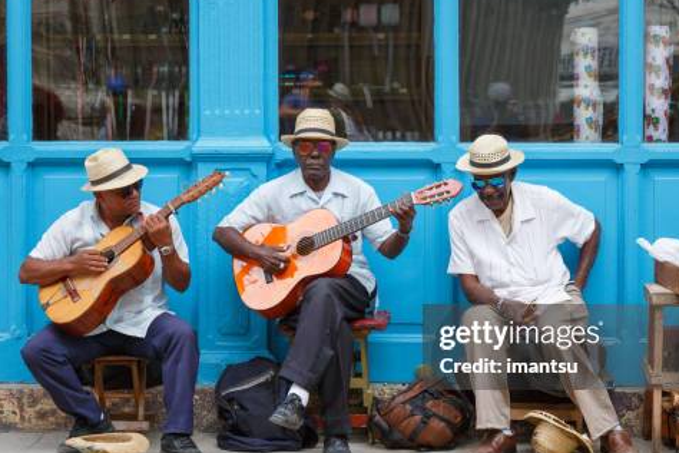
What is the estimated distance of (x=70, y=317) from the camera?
619 centimetres

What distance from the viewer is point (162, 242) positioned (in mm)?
6182

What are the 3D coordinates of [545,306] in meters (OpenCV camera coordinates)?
(0.89, 0.35, 6.27)

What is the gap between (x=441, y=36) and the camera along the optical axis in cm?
698

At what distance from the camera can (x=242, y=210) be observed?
6.59 m

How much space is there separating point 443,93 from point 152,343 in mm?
1862

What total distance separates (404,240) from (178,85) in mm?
1513

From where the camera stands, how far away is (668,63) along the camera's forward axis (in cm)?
700

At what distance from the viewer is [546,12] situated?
7.14m

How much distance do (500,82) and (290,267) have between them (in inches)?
60.5

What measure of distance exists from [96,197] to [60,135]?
76 cm

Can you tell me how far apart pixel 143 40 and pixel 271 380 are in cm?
186

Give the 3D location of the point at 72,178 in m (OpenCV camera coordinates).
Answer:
(-1.28, -0.23, 6.94)

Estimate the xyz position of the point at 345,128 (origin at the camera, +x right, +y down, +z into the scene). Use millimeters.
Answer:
(32, -480, 7094)

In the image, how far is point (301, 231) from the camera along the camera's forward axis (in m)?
6.41

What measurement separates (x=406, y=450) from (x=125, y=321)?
4.50 feet

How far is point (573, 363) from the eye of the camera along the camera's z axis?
20.2ft

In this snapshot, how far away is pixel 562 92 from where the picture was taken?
7.09 meters
